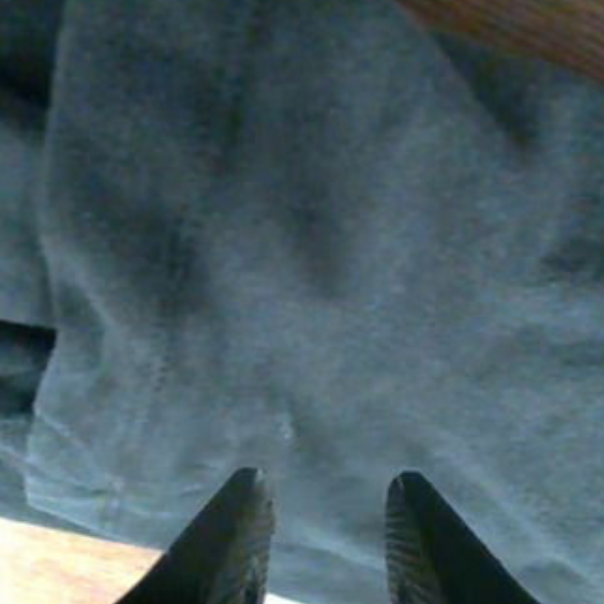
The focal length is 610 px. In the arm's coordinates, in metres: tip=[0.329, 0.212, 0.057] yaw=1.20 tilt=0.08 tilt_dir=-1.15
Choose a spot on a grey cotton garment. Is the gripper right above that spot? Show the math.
Grey cotton garment: pixel (278, 235)
Spot straight below the gripper: (339, 301)
Gap right in the image ≈ -0.015 m
Gap up in the image ≈ 0.017 m
Image right, in the arm's axes = (cos(yaw), sin(yaw)) = (cos(1.20), sin(1.20)) = (0.362, 0.932)
Image up, in the arm's axes = (-sin(yaw), cos(yaw)) = (-0.932, 0.362)
Move = gap right × image right + gap up × image up = -0.015 × (0.362, 0.932) + 0.017 × (-0.932, 0.362) = (-0.021, -0.008) m
Target = tip + move = (0.329, 0.212) + (-0.021, -0.008) = (0.308, 0.204) m
Length of the move = √((-0.021)² + (-0.008)²) = 0.022 m
Lined up (within 0.02 m)? 0.022 ≥ 0.02, so no
